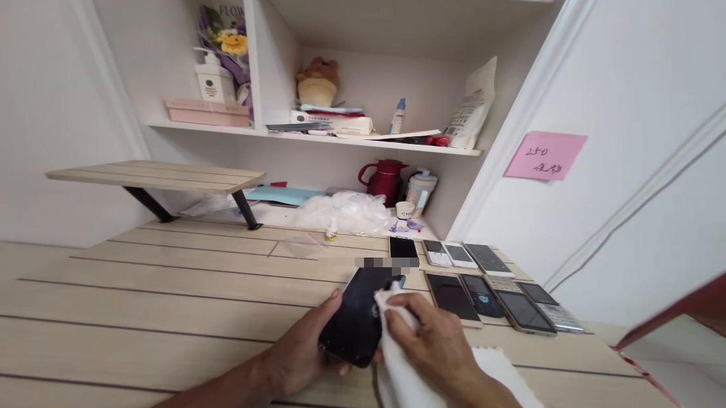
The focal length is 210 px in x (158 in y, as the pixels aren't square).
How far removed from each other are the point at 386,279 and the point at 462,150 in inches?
17.50

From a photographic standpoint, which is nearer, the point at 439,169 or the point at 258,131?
the point at 258,131

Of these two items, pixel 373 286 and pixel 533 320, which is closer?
pixel 373 286

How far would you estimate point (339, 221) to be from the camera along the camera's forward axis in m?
0.650

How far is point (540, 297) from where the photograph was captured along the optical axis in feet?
1.446

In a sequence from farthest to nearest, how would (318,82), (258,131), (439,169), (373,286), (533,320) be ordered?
(439,169), (318,82), (258,131), (533,320), (373,286)

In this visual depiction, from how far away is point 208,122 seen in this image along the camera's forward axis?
1.755 feet

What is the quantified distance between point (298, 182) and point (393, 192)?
17.57 inches

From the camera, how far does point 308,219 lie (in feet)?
2.093

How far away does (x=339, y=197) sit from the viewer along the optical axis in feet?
2.463

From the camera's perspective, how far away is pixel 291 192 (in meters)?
0.869

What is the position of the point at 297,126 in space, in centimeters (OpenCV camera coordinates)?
(-16.9, -26.2, 50.4)

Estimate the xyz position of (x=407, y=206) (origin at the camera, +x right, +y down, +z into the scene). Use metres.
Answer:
(0.160, 0.013, 0.754)

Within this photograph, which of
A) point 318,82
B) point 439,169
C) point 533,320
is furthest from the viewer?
point 439,169

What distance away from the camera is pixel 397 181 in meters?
0.808

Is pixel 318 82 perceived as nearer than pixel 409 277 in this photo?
No

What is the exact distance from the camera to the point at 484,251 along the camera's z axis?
0.591 m

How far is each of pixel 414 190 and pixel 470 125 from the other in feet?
1.081

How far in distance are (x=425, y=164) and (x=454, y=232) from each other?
0.414 meters

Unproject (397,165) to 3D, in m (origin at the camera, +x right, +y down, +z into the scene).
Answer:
(0.130, -0.194, 0.785)

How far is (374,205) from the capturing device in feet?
2.293

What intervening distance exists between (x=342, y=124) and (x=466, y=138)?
37.0cm

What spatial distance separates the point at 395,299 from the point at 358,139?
43.1 centimetres
